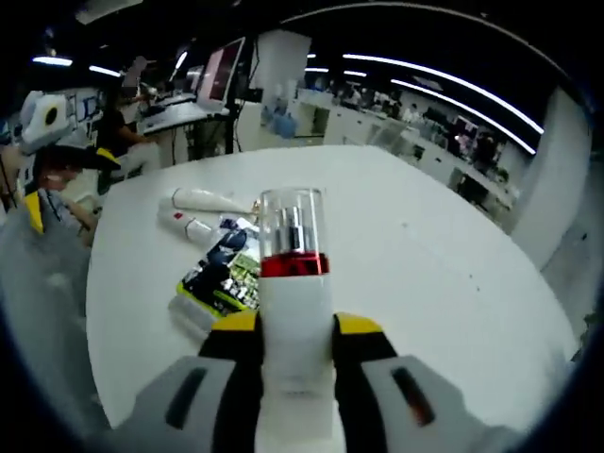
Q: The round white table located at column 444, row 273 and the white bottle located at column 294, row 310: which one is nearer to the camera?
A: The white bottle.
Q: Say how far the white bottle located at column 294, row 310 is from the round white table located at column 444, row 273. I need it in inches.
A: 13.4 inches or so.
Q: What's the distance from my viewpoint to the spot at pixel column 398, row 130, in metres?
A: About 1.618 metres.
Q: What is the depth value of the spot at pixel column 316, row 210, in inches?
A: Roughly 4.3 inches.
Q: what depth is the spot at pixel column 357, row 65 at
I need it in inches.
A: It's roughly 152.9 inches from the lens.
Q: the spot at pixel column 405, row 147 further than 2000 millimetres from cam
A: Yes
